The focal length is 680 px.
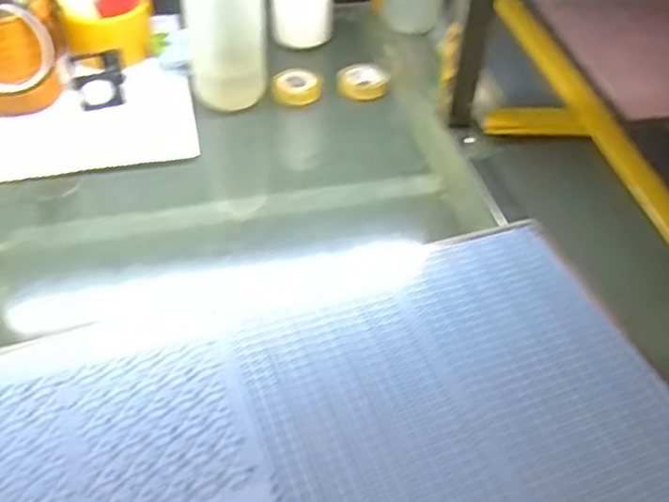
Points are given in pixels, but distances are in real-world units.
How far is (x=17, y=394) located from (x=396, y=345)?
0.26 metres

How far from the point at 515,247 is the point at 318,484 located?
277mm

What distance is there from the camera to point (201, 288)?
0.54 meters

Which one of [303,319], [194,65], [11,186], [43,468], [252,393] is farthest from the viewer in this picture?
[194,65]

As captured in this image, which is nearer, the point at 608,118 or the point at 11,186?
the point at 11,186

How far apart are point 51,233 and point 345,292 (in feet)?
0.83

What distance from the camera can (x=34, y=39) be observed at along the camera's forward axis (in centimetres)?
63.6

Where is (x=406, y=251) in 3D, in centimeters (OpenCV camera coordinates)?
(6.1, 0.0, 57.4)

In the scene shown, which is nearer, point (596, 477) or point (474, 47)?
point (596, 477)

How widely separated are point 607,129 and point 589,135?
2.9cm

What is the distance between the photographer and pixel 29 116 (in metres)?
0.69

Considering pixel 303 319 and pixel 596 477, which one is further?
pixel 303 319

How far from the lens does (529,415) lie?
0.46 m

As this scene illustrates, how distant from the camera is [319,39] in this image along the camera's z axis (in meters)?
0.80

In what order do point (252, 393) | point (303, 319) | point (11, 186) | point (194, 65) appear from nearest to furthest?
point (252, 393)
point (303, 319)
point (11, 186)
point (194, 65)

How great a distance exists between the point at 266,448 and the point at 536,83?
562mm

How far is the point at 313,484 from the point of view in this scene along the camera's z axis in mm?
420

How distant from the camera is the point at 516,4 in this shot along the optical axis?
33.90 inches

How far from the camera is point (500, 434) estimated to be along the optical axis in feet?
1.48

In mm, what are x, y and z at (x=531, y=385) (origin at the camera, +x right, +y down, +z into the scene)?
(138, 95, 479)

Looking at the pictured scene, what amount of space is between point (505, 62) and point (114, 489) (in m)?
0.67

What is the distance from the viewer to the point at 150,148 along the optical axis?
65.2 centimetres

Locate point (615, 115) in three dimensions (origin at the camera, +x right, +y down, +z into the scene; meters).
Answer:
(0.292, -0.141, 0.707)
